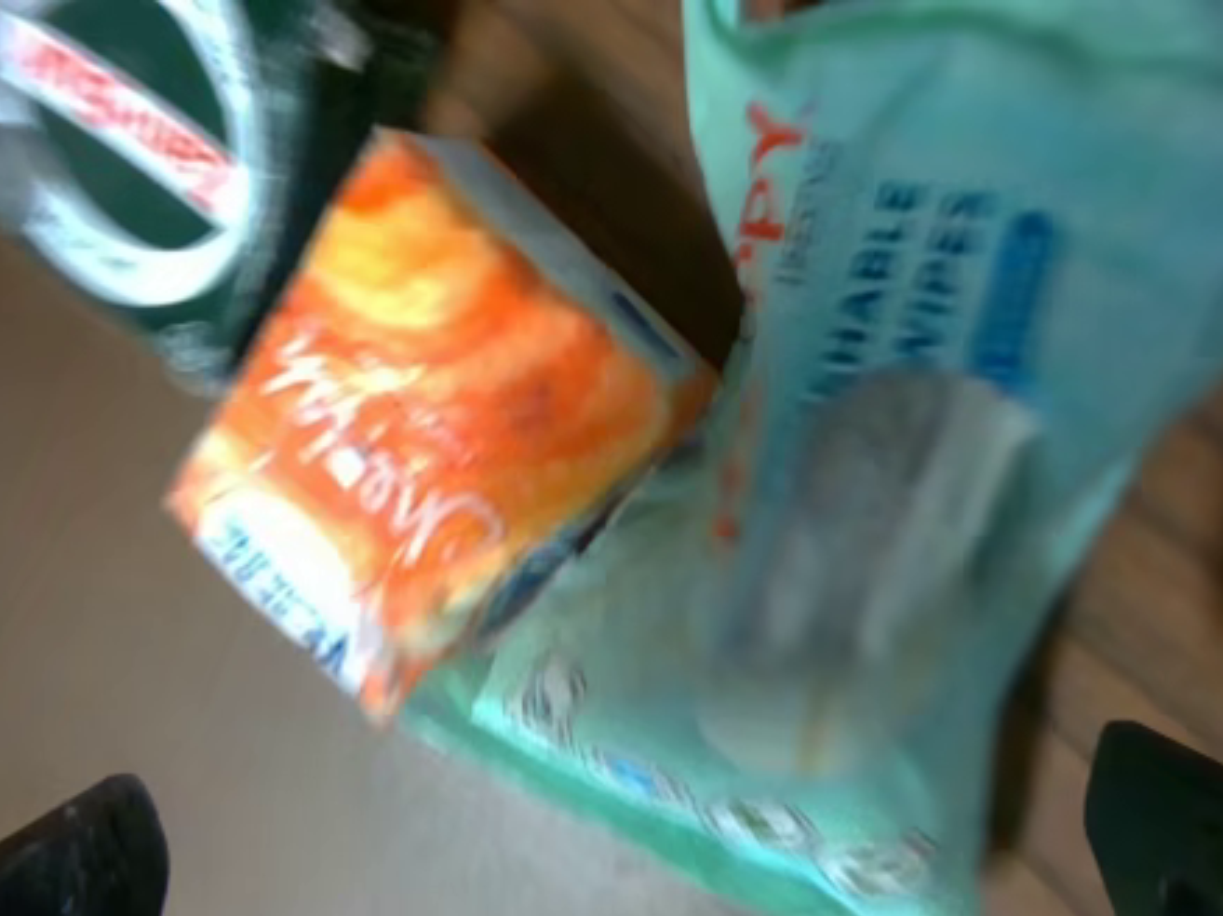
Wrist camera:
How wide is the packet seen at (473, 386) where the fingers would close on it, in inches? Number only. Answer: 2.0
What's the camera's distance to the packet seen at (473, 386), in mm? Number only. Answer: 113
